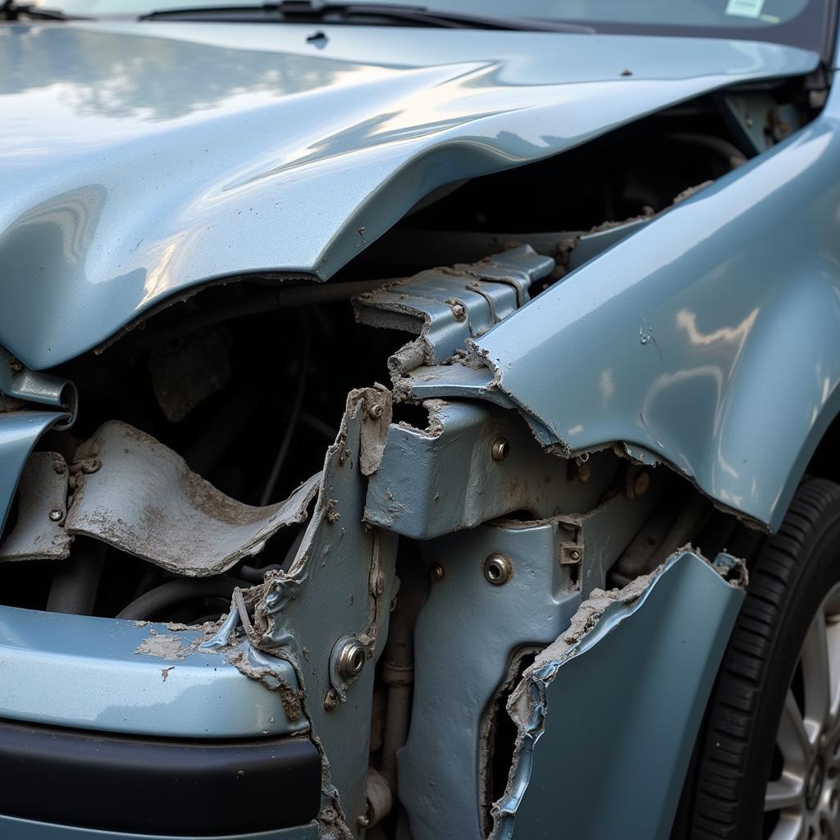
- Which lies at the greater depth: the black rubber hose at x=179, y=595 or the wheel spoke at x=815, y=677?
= wheel spoke
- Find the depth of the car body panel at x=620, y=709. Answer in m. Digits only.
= 1.38
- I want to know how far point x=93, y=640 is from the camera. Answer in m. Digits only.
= 1.23
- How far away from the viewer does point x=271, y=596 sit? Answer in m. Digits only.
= 1.20
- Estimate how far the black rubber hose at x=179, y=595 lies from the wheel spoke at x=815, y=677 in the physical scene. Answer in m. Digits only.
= 0.73
